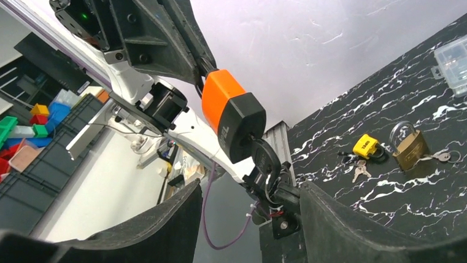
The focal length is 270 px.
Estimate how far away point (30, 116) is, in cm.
250.2
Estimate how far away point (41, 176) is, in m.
2.051
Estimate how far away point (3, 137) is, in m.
2.034
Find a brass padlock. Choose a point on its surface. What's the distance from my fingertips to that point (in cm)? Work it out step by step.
Where the fingertips would meet: pixel (240, 181), depth ≈ 14.9 cm
Brass padlock: pixel (412, 149), depth ≈ 48.9 cm
Forward = object depth − fingertip depth = 48.9 − 14.9 = 34.0 cm
Right of the fingertips ≈ 30.0 cm
Down from the fingertips ≈ -2.0 cm
Straight-line distance = √(forward² + right² + down²) = √(34.0² + 30.0² + (-2.0)²) = 45.4 cm
